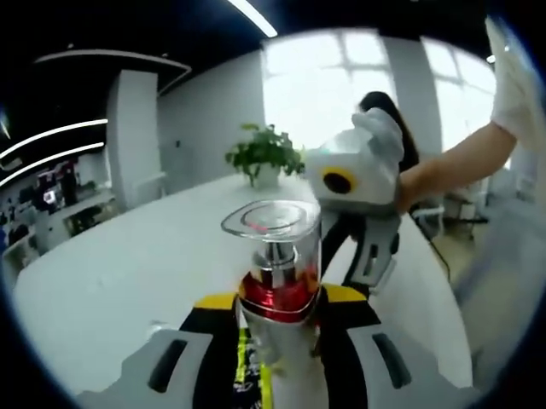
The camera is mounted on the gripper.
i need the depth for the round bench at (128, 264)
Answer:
roughly 1.0 feet
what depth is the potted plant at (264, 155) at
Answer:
roughly 2.7 feet
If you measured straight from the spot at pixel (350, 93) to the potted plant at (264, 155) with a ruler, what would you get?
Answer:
roughly 6.1 feet
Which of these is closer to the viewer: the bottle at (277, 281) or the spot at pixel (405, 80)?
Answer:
the bottle at (277, 281)
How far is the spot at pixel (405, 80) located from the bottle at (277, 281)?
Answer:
roughly 9.1 feet
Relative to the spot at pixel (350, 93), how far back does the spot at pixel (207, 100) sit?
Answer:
roughly 2.0 feet
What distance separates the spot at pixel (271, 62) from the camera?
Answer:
roughly 6.7 feet
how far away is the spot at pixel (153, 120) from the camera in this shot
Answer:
roughly 7.2 feet
